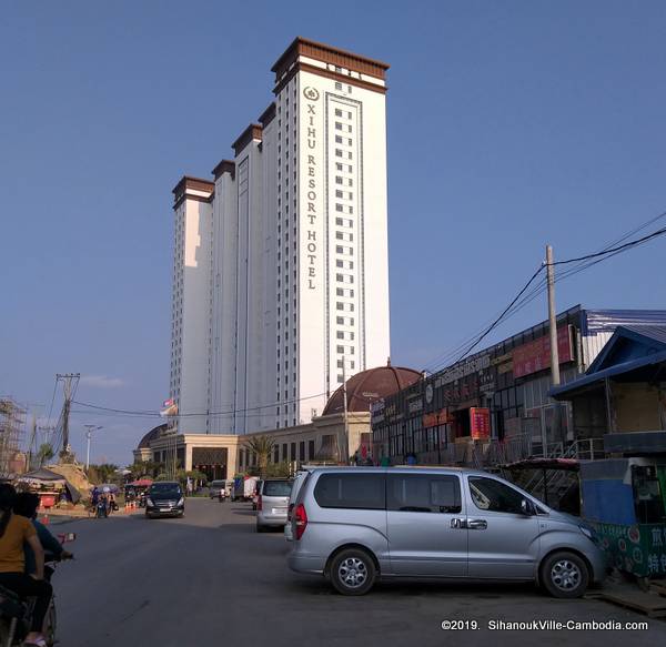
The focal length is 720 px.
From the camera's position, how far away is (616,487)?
40.6ft

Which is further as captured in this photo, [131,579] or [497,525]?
[131,579]

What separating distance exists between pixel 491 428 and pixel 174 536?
1728cm

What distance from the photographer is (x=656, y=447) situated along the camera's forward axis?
12289 mm

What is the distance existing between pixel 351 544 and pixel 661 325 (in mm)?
19774

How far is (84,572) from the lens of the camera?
14.2 metres

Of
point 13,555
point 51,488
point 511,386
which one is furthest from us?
point 51,488

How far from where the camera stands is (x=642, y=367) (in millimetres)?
19625

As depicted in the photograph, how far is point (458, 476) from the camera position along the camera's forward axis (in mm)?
11398

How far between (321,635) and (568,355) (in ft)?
69.8

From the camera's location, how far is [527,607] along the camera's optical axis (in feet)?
32.6

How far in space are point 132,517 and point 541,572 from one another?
32.7 metres

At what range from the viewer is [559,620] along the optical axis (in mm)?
9070

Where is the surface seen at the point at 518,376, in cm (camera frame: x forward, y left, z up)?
(3136, -814, -233)

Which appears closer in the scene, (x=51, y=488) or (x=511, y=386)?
(x=511, y=386)

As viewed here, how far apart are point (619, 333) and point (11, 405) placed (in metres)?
51.6

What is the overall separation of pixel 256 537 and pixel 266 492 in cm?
292

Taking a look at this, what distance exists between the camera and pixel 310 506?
11.2m

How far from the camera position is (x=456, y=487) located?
444 inches

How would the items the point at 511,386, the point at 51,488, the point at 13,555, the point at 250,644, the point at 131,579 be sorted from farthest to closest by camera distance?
the point at 51,488, the point at 511,386, the point at 131,579, the point at 250,644, the point at 13,555

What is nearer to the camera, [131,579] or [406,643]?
[406,643]

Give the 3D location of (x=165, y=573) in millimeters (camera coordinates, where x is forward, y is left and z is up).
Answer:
(13758, 3207, -4795)

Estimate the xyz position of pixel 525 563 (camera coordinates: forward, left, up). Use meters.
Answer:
(10.81, -2.91, -3.62)
